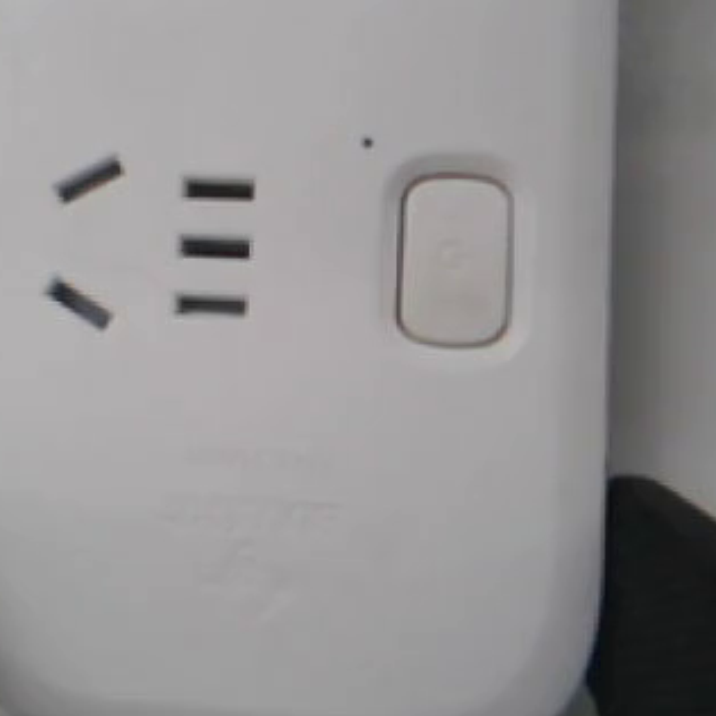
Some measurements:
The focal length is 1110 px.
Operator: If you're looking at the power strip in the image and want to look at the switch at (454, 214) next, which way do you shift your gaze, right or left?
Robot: right
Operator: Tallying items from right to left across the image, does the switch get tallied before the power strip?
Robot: yes
